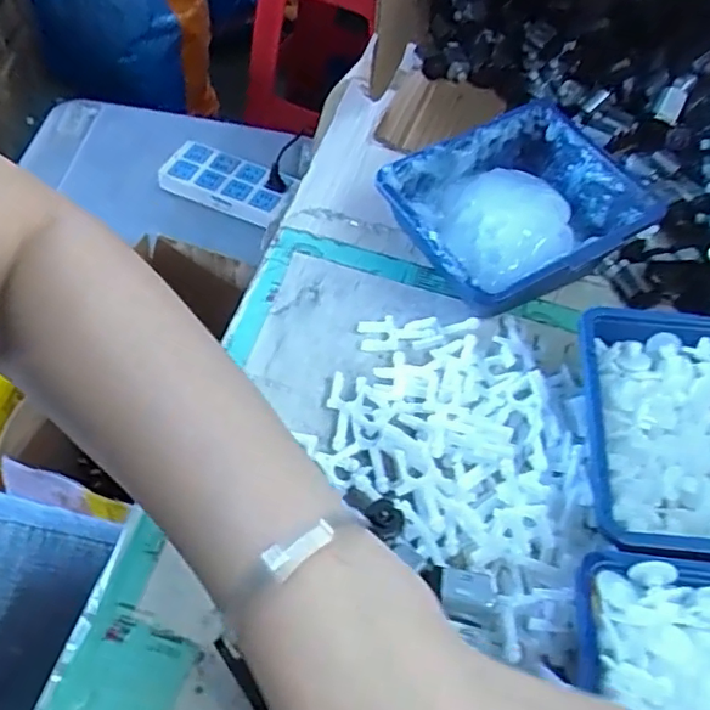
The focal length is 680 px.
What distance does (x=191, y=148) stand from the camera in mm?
993

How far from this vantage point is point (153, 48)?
1.397m

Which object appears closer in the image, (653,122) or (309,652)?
(309,652)

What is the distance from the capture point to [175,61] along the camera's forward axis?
4.647 ft

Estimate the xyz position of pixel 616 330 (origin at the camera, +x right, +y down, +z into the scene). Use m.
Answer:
(0.129, -0.012, 0.334)

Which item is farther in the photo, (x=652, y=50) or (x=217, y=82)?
(x=217, y=82)

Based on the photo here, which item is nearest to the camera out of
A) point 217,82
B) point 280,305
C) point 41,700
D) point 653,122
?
point 41,700

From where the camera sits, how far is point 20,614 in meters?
0.360

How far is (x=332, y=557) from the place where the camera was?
0.181 metres

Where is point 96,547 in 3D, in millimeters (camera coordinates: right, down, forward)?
(-154, 115, 403)

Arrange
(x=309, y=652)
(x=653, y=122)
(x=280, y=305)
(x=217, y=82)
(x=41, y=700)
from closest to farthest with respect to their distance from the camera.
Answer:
(x=309, y=652), (x=41, y=700), (x=280, y=305), (x=653, y=122), (x=217, y=82)

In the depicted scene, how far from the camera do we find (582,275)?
0.418 m

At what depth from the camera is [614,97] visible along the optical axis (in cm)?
50.2

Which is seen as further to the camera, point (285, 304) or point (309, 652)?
point (285, 304)

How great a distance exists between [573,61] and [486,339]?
0.263 metres

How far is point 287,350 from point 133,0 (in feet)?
4.115

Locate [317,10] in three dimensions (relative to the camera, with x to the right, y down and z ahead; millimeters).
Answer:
(-88, -817, 1601)

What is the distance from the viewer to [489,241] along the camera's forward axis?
381mm

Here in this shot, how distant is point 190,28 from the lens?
1.388 m

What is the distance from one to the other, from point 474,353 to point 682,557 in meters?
0.144

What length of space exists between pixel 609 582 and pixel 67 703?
20.3 centimetres

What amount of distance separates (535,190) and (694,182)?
11.6cm

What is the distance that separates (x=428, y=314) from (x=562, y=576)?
0.158 metres
